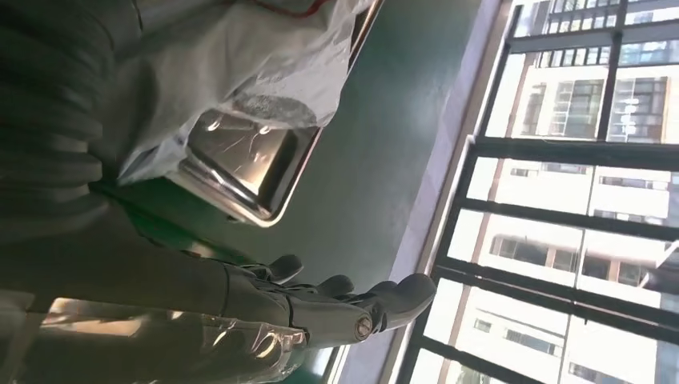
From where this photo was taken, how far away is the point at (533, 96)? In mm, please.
roughly 3148 mm
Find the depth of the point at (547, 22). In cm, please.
roughly 327.7 cm
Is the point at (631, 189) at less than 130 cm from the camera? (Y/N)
N
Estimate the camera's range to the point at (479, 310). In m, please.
roughly 2.556 m
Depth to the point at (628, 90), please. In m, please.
roughly 2.812 m
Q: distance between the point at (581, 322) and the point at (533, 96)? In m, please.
roughly 1.976 m
